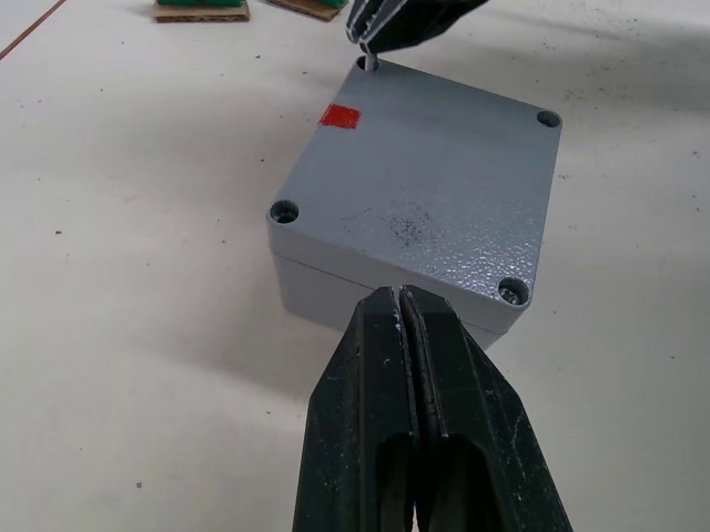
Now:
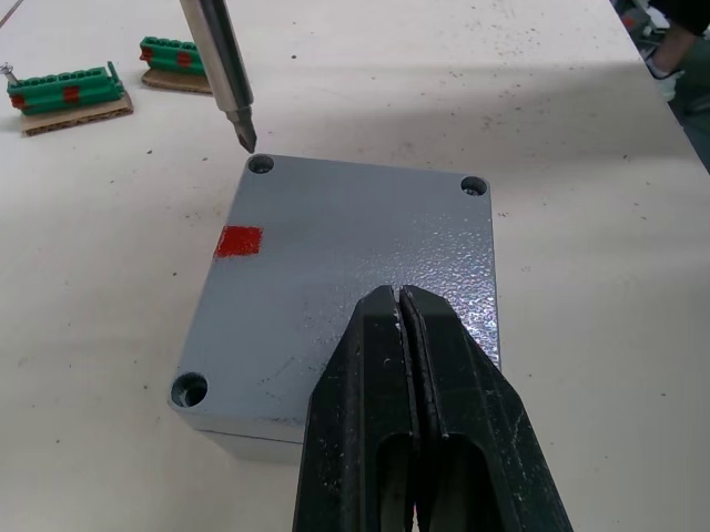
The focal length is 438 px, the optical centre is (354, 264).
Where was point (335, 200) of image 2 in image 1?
[425, 107]
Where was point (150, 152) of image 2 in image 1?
[258, 57]
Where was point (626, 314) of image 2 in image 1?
[656, 285]
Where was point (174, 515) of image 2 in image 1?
[232, 339]
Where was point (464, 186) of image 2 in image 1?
[539, 119]
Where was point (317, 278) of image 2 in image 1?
[400, 160]
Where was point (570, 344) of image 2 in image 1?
[598, 295]
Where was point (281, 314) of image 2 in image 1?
[365, 178]
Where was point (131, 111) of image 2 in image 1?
[247, 19]
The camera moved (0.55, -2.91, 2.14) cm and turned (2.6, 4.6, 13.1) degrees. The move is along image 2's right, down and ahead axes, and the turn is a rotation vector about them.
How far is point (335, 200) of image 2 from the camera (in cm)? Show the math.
Match in image 1: (425, 107)
Lens distortion: small
With the camera's turn undone = (425, 107) rotated by (-2.6, -4.6, -13.1) degrees = (355, 122)
Disparity in y = 122 - 200 = -78 px
Pixels from centre = 122 - 264 = -142 px
Depth = (focal length * move down - pixels from centre * move ahead) / disparity = (438 * (-2.91) - (-142) * 2.14) / (-78) = (-1274.58 - (-303.88)) / (-78) = -970.7 / (-78) = 12.4 cm
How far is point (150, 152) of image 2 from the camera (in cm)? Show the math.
Match in image 1: (258, 57)
Lens distortion: small
With the camera's turn undone = (258, 57) rotated by (-2.6, -4.6, -13.1) degrees = (180, 107)
Disparity in y = 107 - 152 = -45 px
Pixels from centre = 107 - 264 = -157 px
Depth = (focal length * move down - pixels from centre * move ahead) / disparity = (438 * (-2.91) - (-157) * 2.14) / (-45) = (-1274.58 - (-335.98)) / (-45) = -938.6 / (-45) = 20.9 cm
